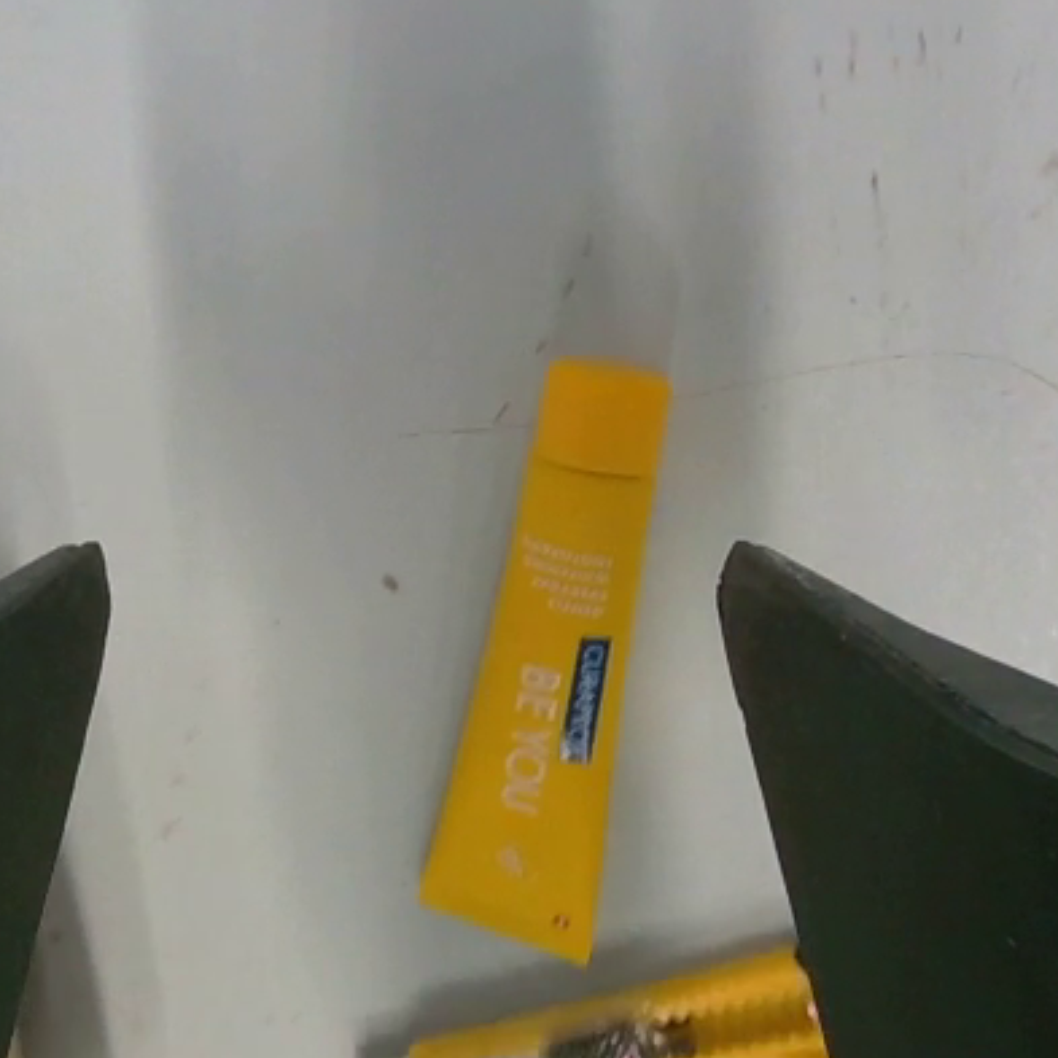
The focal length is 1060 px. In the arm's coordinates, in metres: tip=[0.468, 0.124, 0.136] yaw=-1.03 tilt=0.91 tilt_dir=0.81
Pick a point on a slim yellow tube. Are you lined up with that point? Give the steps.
Slim yellow tube: pixel (520, 843)
Spot straight below the gripper: (553, 514)
Error right in the picture ≈ -0.012 m
Error up in the picture ≈ -0.082 m
Picture right, in the arm's axes = (cos(yaw), sin(yaw)) = (cos(-1.03), sin(-1.03)) = (0.515, -0.857)
Picture up, in the arm's axes = (-sin(yaw), cos(yaw)) = (0.857, 0.515)
Move = error right * picture right + error up * picture up = -0.012 * (0.515, -0.857) + (-0.082) * (0.857, 0.515) = (-0.076, -0.032) m
Goal = tip + move = (0.468, 0.124) + (-0.076, -0.032) = (0.392, 0.092) m
Distance to move = sqrt((-0.076)^2 + (-0.032)^2) = 0.082 m
Lined up (within 0.02 m)? 0.082 >= 0.02, so no
